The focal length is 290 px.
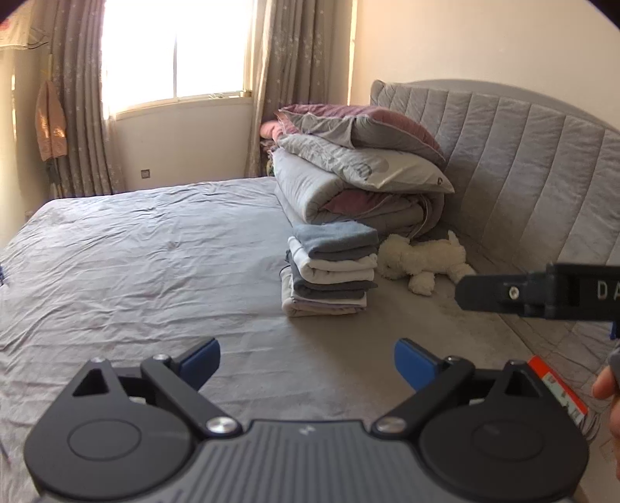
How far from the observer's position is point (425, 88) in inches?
40.54

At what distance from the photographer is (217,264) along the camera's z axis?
2.770ft

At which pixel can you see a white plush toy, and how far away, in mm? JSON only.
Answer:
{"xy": [422, 261], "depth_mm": 769}

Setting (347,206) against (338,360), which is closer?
(338,360)

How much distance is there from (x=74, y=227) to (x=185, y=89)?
170.9 centimetres

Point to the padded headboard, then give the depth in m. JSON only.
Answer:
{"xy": [543, 163], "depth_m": 0.568}

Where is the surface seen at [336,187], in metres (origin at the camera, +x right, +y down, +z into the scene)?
(0.088, -0.252, 0.823)

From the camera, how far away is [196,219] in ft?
3.577

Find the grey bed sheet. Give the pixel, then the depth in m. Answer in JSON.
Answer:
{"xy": [136, 252], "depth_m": 0.877}

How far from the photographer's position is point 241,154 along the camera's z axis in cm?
237.0

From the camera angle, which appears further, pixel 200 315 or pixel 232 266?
pixel 232 266

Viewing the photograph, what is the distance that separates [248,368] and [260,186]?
1103 mm

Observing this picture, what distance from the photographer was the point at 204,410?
6.5 cm

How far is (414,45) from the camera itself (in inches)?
41.26

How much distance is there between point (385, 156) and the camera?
78.6 centimetres

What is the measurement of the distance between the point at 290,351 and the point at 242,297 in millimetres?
212

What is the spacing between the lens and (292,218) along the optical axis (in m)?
1.036

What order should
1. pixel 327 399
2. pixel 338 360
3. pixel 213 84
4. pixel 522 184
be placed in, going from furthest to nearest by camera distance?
pixel 213 84, pixel 522 184, pixel 338 360, pixel 327 399

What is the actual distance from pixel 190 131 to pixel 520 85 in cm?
236.5

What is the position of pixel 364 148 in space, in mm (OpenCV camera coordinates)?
(184, -389, 838)

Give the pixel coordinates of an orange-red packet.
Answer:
[558,387]
